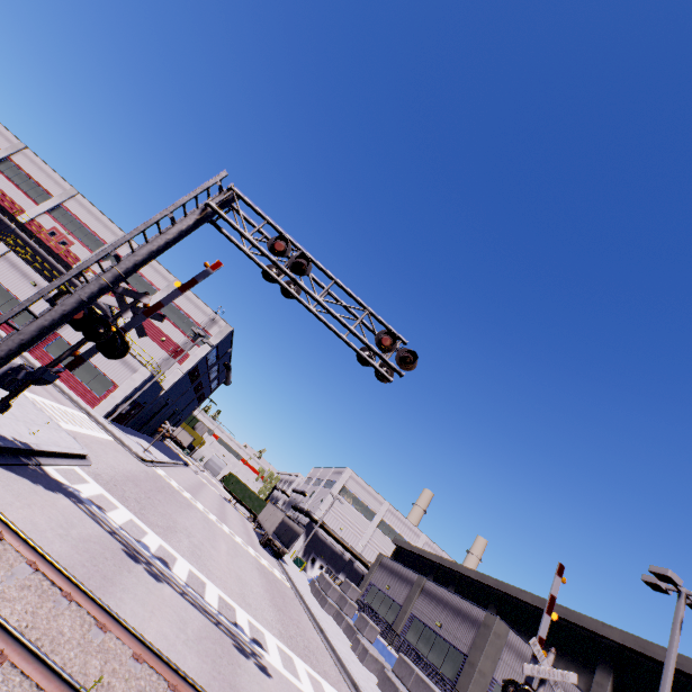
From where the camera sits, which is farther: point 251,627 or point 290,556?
point 290,556

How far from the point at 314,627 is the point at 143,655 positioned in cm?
1920

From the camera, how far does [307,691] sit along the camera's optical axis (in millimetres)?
11586

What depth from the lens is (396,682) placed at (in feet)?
60.0

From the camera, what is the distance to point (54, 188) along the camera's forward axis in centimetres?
4100

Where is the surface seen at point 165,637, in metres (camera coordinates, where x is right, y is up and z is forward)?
(-3.92, -6.33, 7.84)

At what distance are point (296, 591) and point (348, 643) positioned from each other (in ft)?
19.2

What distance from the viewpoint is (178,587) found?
10808 mm

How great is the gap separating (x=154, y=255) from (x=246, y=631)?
1239 cm

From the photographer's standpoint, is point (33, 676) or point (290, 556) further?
point (290, 556)

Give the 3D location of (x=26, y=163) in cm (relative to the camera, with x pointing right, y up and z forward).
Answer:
(-3693, 2107, 4082)

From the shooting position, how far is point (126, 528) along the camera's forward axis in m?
11.8

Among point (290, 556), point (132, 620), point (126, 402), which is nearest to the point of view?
point (132, 620)

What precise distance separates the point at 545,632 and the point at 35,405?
69.1ft

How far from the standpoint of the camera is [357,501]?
187 feet

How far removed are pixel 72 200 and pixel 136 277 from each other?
11.8m

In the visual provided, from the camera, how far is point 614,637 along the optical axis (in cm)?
2225

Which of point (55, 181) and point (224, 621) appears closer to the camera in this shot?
point (224, 621)

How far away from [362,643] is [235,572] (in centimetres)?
1043

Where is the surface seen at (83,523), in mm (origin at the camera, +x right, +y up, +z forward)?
(-7052, -4775, 9633)

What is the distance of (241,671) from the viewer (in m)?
9.22

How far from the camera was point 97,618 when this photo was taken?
6.09 m

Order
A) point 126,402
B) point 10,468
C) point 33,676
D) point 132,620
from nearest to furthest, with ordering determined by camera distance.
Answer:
1. point 33,676
2. point 132,620
3. point 10,468
4. point 126,402
